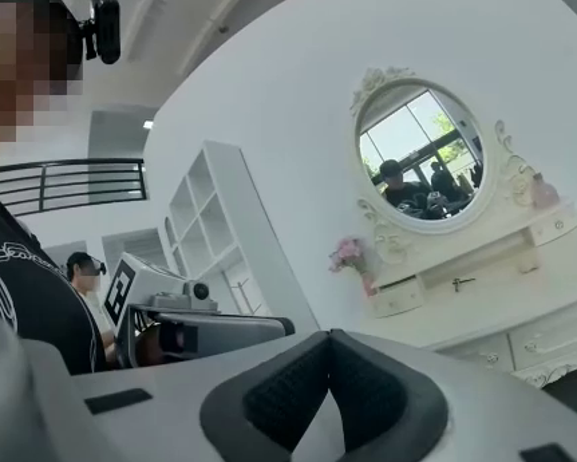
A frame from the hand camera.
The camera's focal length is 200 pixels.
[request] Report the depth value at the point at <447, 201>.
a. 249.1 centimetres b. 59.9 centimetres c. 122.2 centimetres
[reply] b.
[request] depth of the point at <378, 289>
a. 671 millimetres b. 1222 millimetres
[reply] a.
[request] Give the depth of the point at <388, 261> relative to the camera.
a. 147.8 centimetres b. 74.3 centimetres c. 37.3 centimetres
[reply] b.
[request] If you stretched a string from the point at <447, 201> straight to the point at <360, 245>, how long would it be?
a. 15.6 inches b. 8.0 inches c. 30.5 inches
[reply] a.
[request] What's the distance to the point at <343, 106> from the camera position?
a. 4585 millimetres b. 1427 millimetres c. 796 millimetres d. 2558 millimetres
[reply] c.
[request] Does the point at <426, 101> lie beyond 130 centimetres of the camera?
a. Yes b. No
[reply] b.
